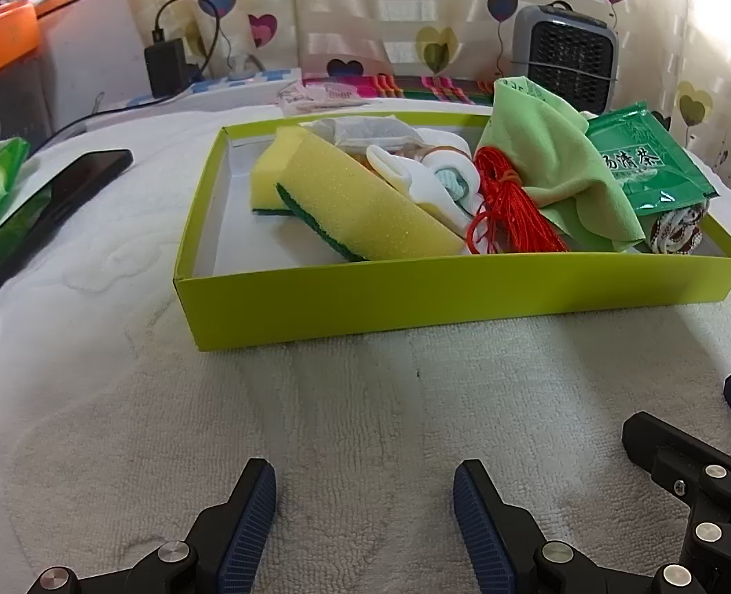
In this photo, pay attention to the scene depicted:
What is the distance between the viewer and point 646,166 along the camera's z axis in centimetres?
18.7

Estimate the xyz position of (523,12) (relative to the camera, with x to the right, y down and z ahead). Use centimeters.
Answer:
(16.3, -31.0, 35.4)

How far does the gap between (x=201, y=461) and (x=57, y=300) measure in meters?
0.132

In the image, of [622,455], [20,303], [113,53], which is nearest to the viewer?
[622,455]

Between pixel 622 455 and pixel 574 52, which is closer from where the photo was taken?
pixel 622 455

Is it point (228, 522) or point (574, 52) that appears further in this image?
point (574, 52)

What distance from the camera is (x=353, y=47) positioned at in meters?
0.476

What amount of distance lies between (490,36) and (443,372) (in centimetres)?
50.8

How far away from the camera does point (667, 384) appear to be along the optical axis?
0.467 feet

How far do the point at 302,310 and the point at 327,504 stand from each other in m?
0.063

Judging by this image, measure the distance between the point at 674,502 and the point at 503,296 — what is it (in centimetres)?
10.0

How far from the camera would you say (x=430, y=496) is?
0.113 metres

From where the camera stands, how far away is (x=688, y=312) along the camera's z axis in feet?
0.573

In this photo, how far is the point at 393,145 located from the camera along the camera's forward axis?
0.651ft

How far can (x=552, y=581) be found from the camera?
0.061m

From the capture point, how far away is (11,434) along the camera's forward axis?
119 millimetres

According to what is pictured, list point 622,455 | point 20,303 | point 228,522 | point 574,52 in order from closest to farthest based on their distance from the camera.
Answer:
point 228,522 < point 622,455 < point 20,303 < point 574,52

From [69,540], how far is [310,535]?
81 millimetres

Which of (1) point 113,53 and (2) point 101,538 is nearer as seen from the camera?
(2) point 101,538

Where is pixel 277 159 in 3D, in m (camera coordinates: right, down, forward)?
(-0.043, -0.068, 0.199)

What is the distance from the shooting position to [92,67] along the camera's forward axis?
17.24 inches

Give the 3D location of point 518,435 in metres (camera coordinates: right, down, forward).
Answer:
(0.051, 0.044, 0.127)
